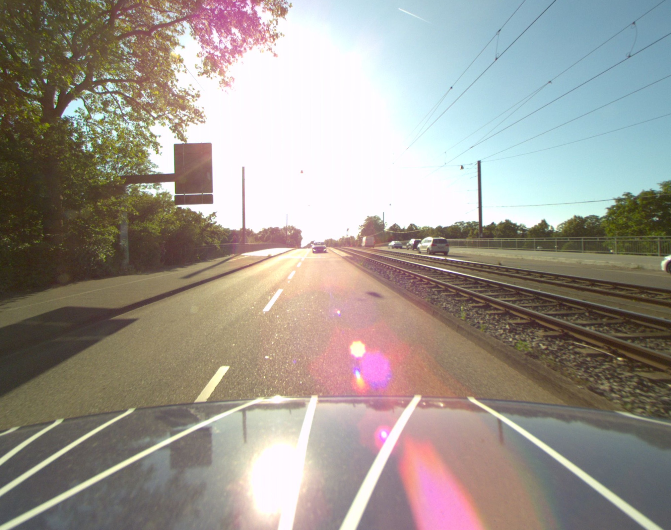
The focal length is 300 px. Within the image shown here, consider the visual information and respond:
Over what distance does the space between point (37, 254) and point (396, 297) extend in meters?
11.0

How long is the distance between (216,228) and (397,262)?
1801 cm

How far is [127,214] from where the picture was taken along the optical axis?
11.9 metres

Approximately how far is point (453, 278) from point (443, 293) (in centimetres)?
355

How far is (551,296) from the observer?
782cm

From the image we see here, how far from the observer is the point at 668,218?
23.5 meters

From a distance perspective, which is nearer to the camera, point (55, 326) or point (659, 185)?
point (55, 326)

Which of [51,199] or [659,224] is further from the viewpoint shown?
[659,224]

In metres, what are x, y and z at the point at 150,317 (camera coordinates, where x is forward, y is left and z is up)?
(7.02, 4.41, -1.23)

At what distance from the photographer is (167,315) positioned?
7.14m

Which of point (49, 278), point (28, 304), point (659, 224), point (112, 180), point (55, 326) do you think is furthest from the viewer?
point (659, 224)

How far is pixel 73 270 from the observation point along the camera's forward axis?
33.6 ft

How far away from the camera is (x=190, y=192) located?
14.3 metres

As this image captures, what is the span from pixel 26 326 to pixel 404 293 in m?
8.36

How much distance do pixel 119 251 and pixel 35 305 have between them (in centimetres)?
649

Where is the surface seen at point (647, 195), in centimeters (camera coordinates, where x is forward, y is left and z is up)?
(2339, -2236, 513)

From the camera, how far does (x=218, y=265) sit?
2012 centimetres

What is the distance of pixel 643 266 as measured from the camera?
1625 centimetres

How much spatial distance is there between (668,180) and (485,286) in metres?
27.1

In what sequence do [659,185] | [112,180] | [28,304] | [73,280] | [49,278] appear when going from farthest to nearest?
[659,185], [112,180], [73,280], [49,278], [28,304]

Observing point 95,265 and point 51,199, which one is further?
point 95,265

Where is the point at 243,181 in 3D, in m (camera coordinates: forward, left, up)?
(38.49, 12.20, 10.90)

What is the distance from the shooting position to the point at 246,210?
3898 cm
